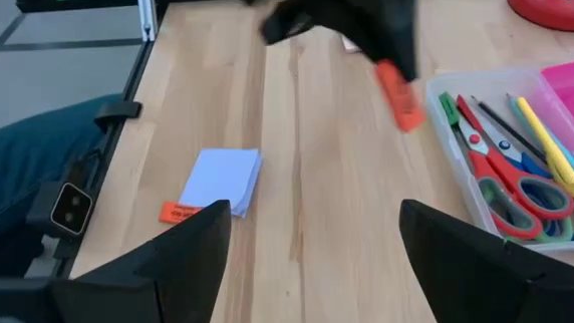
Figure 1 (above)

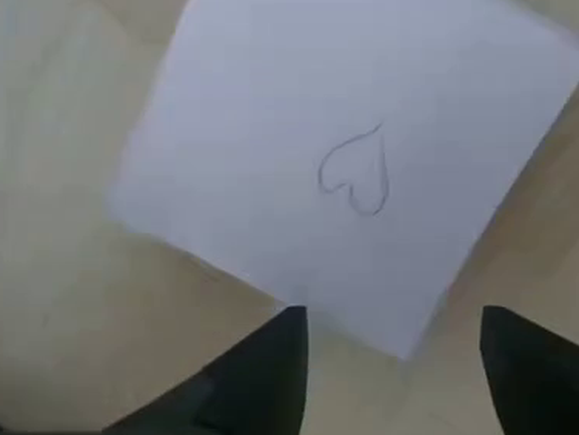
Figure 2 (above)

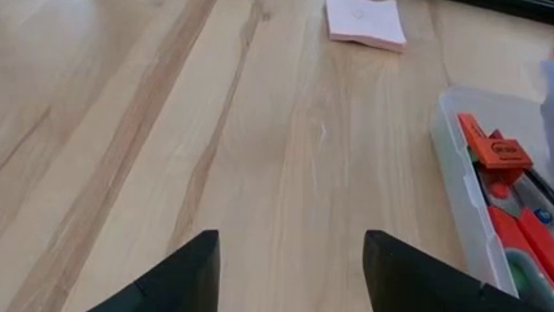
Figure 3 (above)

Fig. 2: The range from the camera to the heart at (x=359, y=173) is 10cm.
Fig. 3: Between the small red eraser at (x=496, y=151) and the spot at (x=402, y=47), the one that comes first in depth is the small red eraser at (x=496, y=151).
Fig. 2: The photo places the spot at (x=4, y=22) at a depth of 12cm.
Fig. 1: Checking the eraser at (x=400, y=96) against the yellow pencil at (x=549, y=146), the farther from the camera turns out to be the yellow pencil.
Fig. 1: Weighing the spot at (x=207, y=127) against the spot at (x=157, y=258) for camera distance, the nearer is the spot at (x=157, y=258).
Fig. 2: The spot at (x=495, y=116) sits 10cm from the camera.
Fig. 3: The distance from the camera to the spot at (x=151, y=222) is 23cm.
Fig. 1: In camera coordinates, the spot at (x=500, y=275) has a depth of 6cm.
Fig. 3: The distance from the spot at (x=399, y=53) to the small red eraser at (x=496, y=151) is 16cm.
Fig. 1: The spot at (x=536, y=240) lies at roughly 29cm from the camera.
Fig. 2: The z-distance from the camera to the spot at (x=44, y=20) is 12cm.
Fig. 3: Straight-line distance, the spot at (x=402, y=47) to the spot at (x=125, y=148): 29cm.
